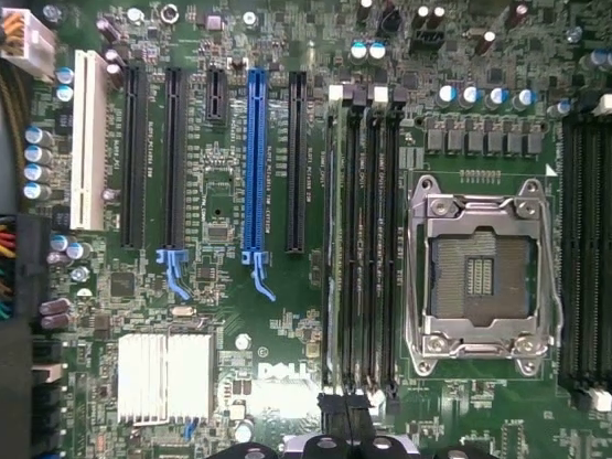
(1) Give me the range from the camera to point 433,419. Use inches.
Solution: ~8.7 inches
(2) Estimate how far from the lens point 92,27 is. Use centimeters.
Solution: ~23.2 centimeters
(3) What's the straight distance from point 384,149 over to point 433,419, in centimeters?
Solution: ~14.4 centimeters
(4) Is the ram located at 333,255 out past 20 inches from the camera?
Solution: Nope
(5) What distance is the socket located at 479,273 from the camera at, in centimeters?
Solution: ~22.2 centimeters
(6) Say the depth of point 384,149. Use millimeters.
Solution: ~227 millimeters
